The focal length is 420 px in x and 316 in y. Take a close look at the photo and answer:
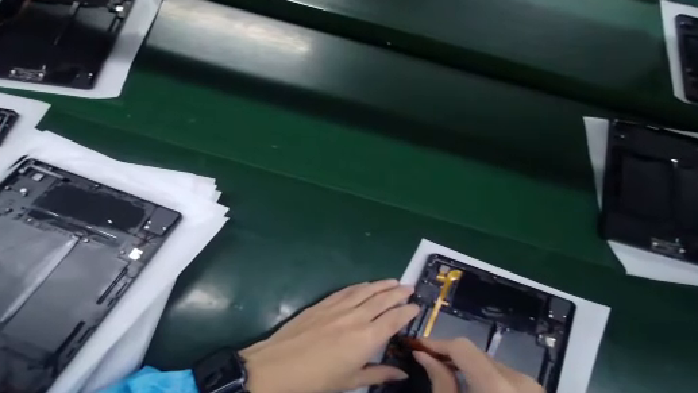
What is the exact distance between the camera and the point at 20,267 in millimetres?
283

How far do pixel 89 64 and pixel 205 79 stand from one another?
0.453ft

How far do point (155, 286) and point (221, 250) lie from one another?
0.102m

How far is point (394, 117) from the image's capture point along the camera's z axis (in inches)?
20.79

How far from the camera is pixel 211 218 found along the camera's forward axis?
340mm

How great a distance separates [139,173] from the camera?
0.347 m

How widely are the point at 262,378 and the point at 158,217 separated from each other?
18.4 centimetres

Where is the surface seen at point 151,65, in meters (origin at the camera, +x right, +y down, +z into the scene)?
(-0.241, -0.213, 0.480)

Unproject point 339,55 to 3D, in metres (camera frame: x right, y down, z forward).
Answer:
(-0.017, -0.240, 0.556)

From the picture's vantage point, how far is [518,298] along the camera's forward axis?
45.0 centimetres

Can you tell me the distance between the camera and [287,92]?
0.504 metres

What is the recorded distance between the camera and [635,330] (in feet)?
1.551

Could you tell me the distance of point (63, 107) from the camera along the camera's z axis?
0.421 meters

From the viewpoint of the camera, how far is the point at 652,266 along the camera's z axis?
0.521m

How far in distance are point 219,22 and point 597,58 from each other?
1.736 feet

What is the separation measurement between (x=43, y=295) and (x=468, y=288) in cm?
38.3

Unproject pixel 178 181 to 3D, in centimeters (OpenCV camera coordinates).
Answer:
(-16.0, -1.9, 37.0)
